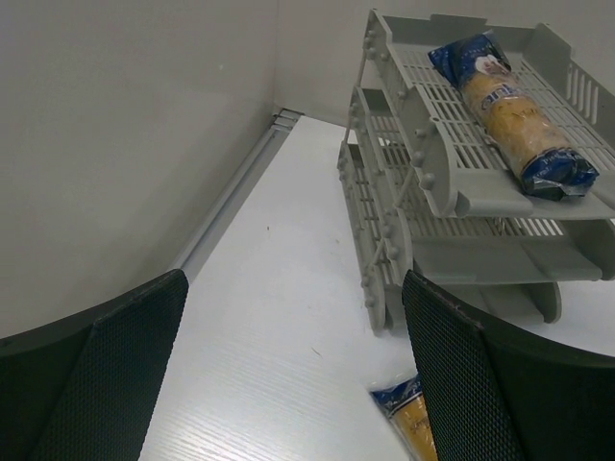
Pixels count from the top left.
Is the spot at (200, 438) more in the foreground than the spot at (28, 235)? no
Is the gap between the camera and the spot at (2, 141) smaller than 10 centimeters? no
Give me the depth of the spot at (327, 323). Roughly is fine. ~46 centimeters
